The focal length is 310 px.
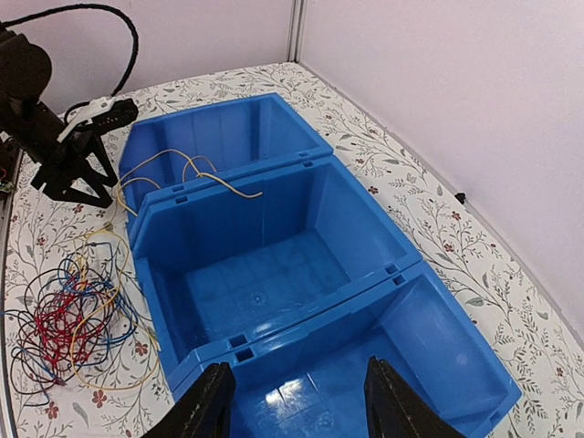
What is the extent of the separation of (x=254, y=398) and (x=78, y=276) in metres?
0.257

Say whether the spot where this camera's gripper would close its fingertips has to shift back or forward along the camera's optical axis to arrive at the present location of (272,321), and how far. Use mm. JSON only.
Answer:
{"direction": "forward", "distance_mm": 115}

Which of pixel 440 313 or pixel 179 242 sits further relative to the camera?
pixel 179 242

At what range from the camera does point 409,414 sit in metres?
0.060

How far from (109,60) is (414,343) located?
32.18 inches

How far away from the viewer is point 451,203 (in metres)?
0.477

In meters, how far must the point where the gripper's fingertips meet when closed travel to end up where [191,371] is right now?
0.131

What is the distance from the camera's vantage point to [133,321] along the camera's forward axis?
0.979 feet

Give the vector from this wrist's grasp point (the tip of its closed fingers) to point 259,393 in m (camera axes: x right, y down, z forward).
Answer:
(-0.033, 0.117, 0.171)

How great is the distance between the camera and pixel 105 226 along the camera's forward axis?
0.373 metres

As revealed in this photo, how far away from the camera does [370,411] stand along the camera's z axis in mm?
89

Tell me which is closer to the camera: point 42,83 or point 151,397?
point 42,83

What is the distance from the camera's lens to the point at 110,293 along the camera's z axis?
31.5 centimetres

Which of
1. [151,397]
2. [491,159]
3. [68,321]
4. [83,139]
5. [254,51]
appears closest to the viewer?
[151,397]

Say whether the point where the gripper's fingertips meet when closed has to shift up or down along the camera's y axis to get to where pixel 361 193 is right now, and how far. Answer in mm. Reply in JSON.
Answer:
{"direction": "up", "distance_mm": 75}

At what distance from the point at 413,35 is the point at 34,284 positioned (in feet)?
2.374

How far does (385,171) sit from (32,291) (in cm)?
56.3

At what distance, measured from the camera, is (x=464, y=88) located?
43.2cm

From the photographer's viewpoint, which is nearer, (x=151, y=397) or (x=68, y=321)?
(x=151, y=397)

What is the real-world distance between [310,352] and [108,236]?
29.9 cm

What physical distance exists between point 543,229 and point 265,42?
2.604ft

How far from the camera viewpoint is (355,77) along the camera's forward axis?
2.171 ft

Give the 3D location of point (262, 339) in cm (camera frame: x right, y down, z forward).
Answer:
(-2.1, 8.3, 19.8)

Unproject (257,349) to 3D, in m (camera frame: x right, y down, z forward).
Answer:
(-0.023, 0.089, 0.194)

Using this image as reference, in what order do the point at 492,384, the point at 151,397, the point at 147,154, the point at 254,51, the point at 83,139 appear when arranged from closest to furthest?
the point at 492,384 < the point at 151,397 < the point at 83,139 < the point at 147,154 < the point at 254,51

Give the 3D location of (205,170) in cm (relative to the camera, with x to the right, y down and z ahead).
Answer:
(-12.9, -6.9, 44.6)

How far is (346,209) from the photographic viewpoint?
1.081ft
